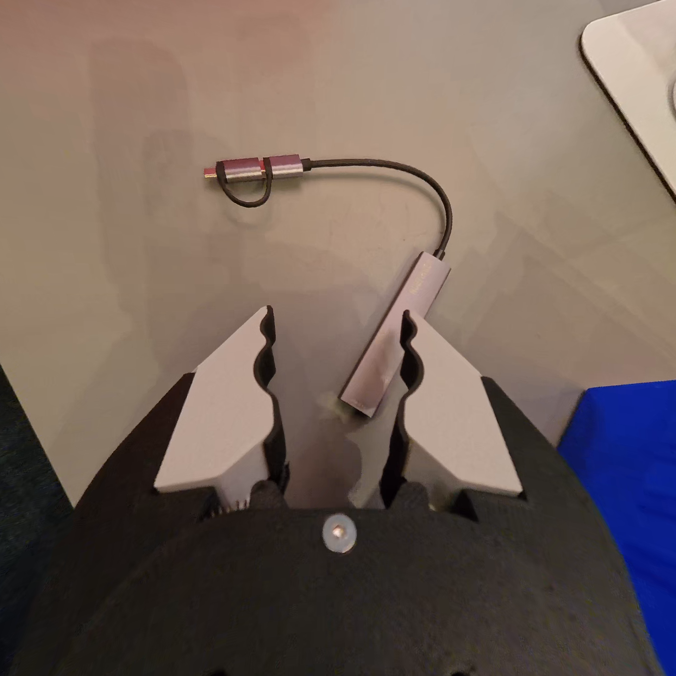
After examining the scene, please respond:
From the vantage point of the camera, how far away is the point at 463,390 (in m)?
0.085

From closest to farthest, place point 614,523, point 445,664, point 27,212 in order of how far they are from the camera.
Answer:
point 445,664 → point 614,523 → point 27,212

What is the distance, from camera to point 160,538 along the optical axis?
0.052 metres

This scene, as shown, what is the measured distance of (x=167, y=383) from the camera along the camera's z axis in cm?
14.9

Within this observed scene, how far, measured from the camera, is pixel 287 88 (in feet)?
0.620

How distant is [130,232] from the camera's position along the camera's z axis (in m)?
0.159

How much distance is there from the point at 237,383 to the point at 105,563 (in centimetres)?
4.6

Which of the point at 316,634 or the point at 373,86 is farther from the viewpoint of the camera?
the point at 373,86

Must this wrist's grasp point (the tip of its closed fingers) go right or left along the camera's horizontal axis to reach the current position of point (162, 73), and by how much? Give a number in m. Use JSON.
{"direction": "left", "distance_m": 0.110}

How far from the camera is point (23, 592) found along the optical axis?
0.173 meters

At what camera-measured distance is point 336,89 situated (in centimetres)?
19.5

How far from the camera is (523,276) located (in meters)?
0.193

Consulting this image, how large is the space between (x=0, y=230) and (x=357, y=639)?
0.232 meters

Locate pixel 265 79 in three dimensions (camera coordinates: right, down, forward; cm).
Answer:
(-4.8, -17.1, 18.8)

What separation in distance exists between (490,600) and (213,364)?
0.286 ft

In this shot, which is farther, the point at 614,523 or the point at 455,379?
the point at 614,523

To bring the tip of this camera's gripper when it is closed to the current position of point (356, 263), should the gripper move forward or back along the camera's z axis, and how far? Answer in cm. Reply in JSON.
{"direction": "forward", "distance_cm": 2.4}

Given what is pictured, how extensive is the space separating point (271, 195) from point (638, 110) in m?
0.304

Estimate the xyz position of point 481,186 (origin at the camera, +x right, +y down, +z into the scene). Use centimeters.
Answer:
(10.1, -10.7, 19.9)

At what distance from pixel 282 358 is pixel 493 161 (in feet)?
0.671

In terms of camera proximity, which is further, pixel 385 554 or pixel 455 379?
pixel 455 379

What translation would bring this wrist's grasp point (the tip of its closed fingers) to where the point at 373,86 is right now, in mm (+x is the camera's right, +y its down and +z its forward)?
(25, -162, 47)

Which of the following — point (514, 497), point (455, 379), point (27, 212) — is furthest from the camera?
point (27, 212)

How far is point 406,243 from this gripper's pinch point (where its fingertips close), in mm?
71

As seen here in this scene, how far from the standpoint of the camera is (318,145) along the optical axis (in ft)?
0.610

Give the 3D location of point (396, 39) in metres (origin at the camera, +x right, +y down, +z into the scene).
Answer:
(0.043, -0.220, 0.209)

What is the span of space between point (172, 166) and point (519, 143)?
9.47 inches
